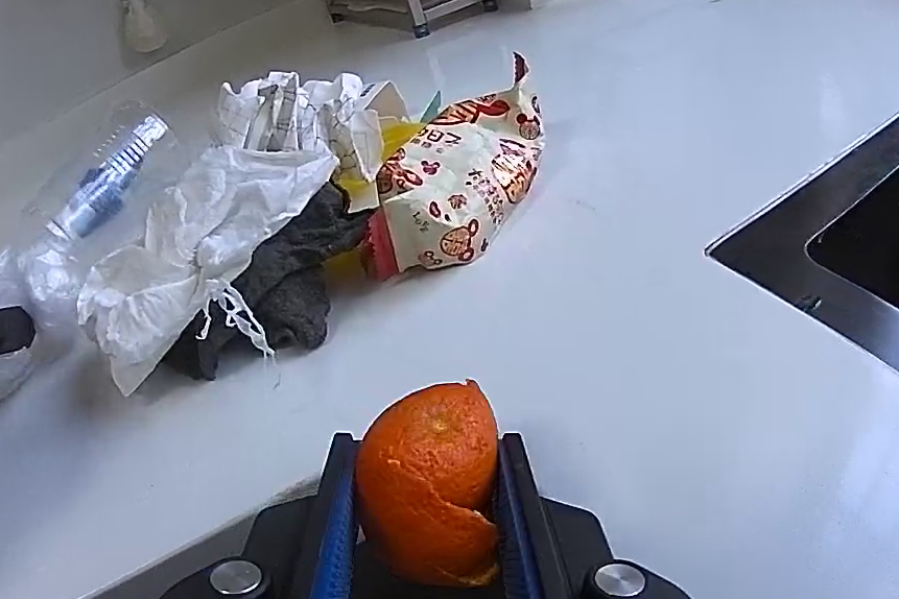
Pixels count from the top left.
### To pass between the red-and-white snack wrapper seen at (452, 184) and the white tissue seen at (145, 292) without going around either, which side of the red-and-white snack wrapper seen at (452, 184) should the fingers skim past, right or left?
left

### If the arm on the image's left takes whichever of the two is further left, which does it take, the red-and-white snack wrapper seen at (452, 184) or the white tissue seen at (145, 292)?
the white tissue

